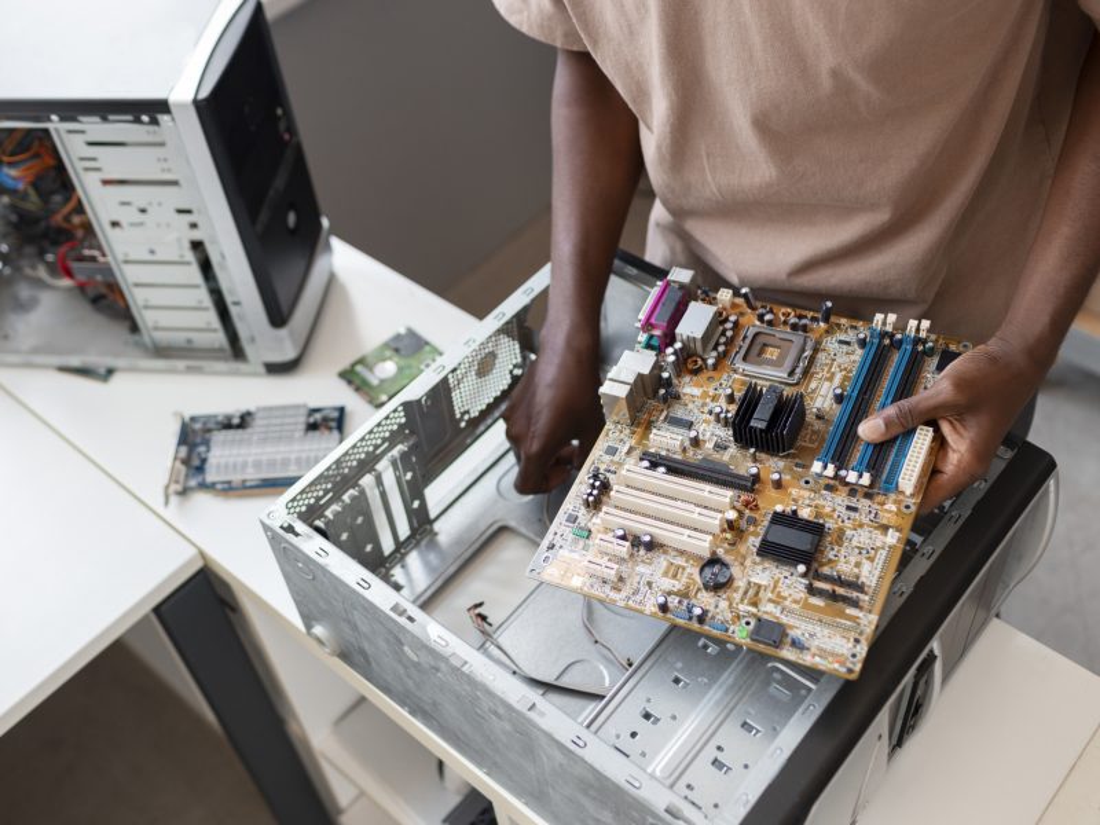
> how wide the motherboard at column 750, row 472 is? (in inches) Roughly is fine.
10 inches
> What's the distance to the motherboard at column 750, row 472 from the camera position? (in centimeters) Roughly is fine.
135 centimeters
